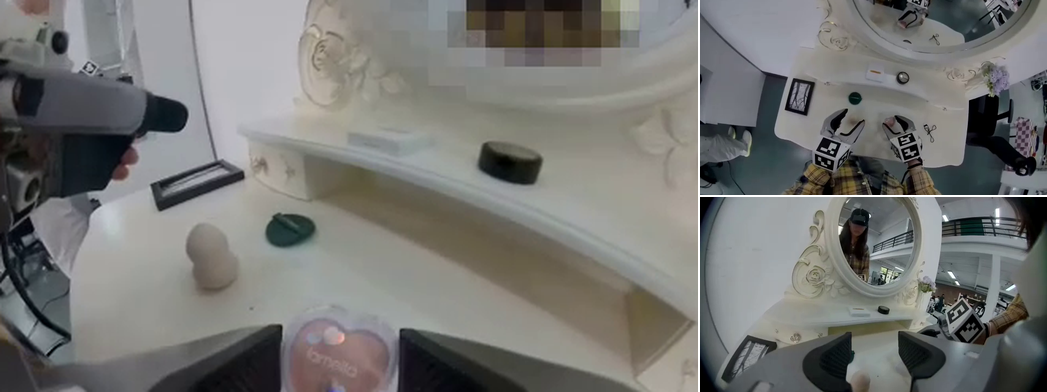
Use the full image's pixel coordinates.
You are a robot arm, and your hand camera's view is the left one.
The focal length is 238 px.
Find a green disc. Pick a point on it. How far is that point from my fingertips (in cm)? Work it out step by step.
Where the fingertips would meet: at (328, 324), depth ≈ 10.7 cm
Green disc: at (290, 229), depth ≈ 25.2 cm
Forward = object depth - fingertip depth = 25.2 - 10.7 = 14.5 cm
Right of the fingertips ≈ -4.9 cm
Down from the fingertips ≈ -3.5 cm
Total distance = √(forward² + right² + down²) = √(14.5² + (-4.9)² + (-3.5)²) = 15.7 cm
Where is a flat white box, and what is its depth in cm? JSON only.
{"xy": [387, 138], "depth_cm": 20.4}
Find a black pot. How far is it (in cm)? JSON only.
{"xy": [511, 162], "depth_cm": 15.0}
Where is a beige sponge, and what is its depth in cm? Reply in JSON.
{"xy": [207, 256], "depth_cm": 17.5}
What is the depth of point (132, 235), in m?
0.26
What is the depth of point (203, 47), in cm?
79.2
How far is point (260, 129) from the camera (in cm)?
31.5
